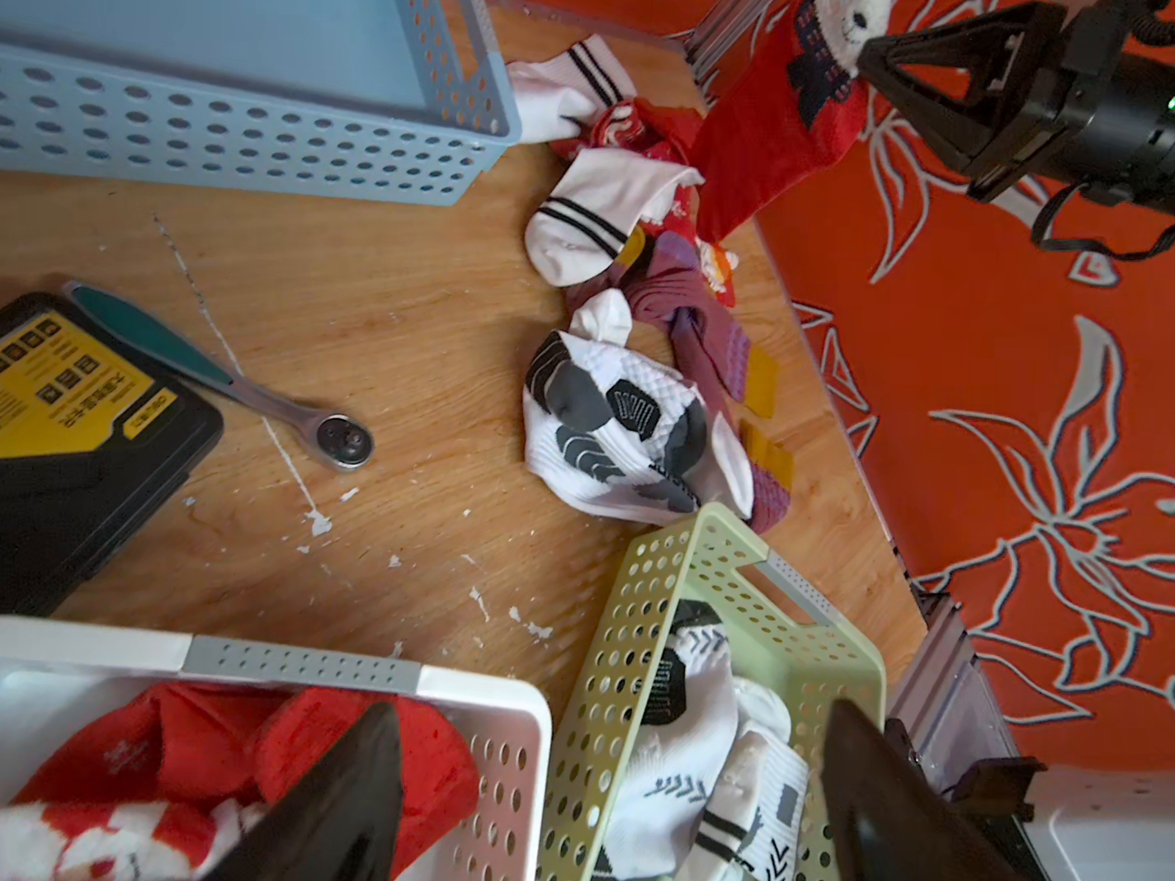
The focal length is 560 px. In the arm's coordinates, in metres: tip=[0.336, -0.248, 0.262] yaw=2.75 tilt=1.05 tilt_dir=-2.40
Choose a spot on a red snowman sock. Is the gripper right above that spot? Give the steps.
Red snowman sock: pixel (776, 133)
Spot straight below the gripper: (317, 707)
Error right in the picture ≈ 0.187 m
Error up in the picture ≈ 0.328 m
Picture right, in the arm's axes = (cos(yaw), sin(yaw)) = (cos(2.75), sin(2.75)) = (-0.924, 0.382)
Picture up, in the arm's axes = (-sin(yaw), cos(yaw)) = (-0.382, -0.924)
Move = error right × picture right + error up × picture up = 0.187 × (-0.924, 0.382) + 0.328 × (-0.382, -0.924) = (-0.298, -0.232) m
Target = tip + move = (0.336, -0.248) + (-0.298, -0.232) = (0.038, -0.480) m
Distance to move = √((-0.298)² + (-0.232)²) = 0.378 m
Lined up (within 0.02 m)? 0.378 ≥ 0.02, so no
